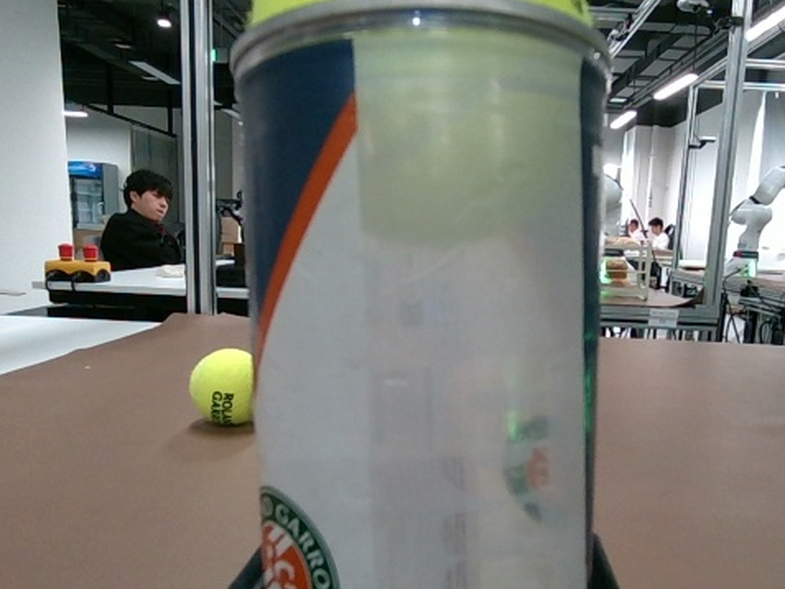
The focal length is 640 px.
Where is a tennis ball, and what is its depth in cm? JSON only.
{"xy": [222, 377], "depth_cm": 54.9}
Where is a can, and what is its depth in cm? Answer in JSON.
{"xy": [423, 122], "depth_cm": 9.4}
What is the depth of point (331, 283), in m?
0.101
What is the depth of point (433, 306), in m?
0.099
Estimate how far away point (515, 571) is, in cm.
10.8
